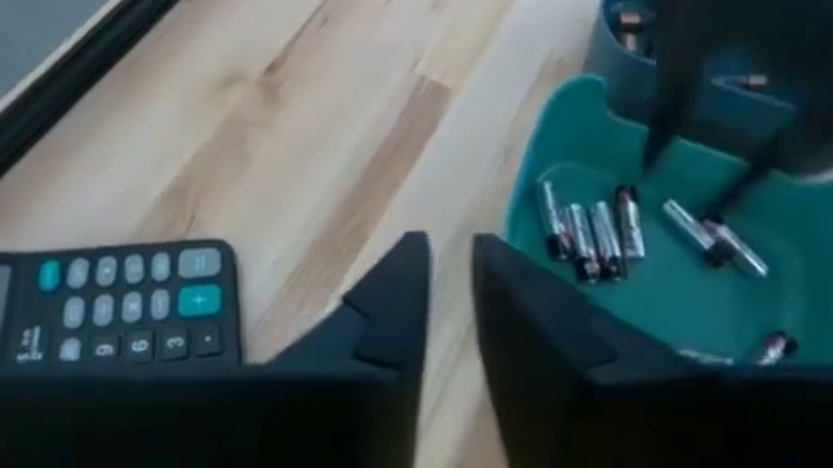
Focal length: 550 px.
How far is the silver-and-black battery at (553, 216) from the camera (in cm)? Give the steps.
Actual size ≈ 5.1 cm
Opposite edges: (546, 181), (563, 259)
Size in pixels = √((563 − 546)² + (259 − 181)²) = 80 px
Depth = focal length × actual size ÷ size in pixels = 550 × 5.1 ÷ 80 = 35.1 cm
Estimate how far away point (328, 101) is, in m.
0.391
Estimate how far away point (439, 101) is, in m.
0.396
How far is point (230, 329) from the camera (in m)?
0.303
